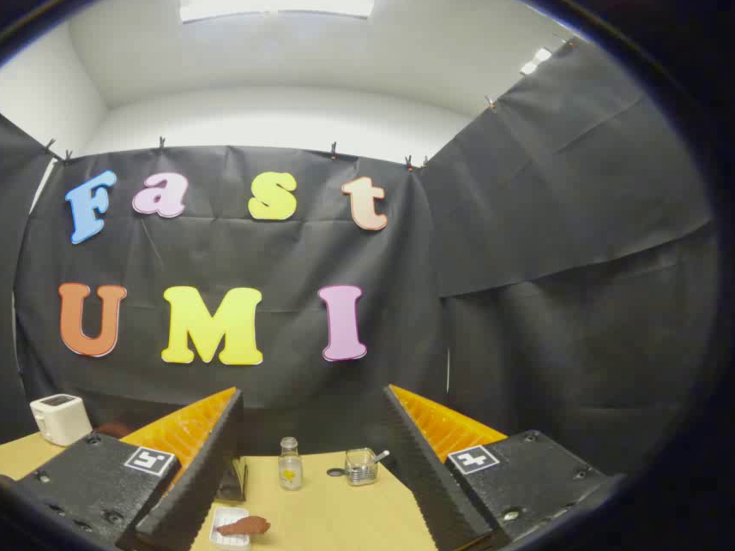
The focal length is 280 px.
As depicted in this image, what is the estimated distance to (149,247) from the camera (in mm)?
751

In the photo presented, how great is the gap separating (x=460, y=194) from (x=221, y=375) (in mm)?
1166

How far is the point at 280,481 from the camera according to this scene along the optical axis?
47.2cm

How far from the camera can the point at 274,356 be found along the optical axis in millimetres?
849

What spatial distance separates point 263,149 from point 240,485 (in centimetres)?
134.9

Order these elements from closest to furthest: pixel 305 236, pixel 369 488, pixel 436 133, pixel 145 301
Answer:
pixel 369 488, pixel 145 301, pixel 305 236, pixel 436 133

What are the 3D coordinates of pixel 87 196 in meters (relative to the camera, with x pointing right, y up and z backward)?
(-1.081, 0.391, -0.615)

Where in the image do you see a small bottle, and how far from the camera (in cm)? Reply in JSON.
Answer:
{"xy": [290, 464], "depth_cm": 48.8}

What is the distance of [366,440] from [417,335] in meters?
0.50

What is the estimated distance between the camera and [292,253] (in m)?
0.98

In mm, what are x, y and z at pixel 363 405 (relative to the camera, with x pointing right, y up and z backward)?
(6, -532, -901)

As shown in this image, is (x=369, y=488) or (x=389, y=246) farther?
(x=389, y=246)

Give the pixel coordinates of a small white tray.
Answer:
(226, 530)

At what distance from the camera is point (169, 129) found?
1138 mm

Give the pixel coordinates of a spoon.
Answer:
(382, 455)

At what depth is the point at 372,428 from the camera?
88.5cm

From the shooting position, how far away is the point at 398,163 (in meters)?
1.29

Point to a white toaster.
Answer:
(62,419)

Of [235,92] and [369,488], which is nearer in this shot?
[369,488]

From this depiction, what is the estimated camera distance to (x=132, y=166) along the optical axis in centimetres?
75.1

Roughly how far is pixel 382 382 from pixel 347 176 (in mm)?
975

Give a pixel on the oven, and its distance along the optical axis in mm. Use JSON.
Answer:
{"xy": [231, 479], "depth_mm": 363}
